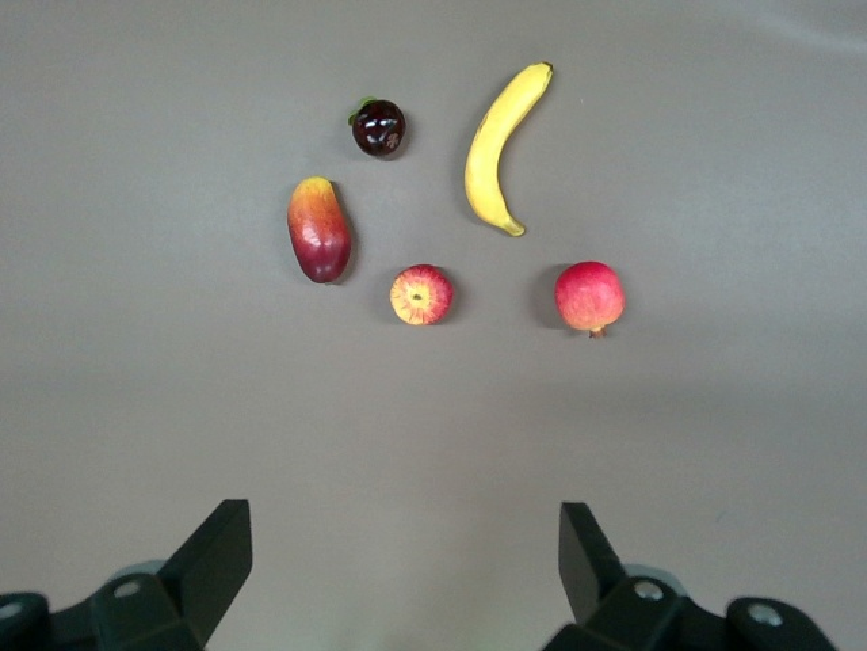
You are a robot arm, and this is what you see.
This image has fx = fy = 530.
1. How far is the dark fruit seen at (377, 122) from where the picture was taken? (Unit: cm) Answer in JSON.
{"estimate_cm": 57.7}
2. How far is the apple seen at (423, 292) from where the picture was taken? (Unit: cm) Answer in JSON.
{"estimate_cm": 58.6}
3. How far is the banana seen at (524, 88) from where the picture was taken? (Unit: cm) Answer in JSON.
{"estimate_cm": 57.6}
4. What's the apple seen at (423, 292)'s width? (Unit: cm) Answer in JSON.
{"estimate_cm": 7.0}
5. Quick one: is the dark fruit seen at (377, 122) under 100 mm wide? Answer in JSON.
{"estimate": true}
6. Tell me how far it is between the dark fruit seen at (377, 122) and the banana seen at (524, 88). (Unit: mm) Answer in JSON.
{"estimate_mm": 167}
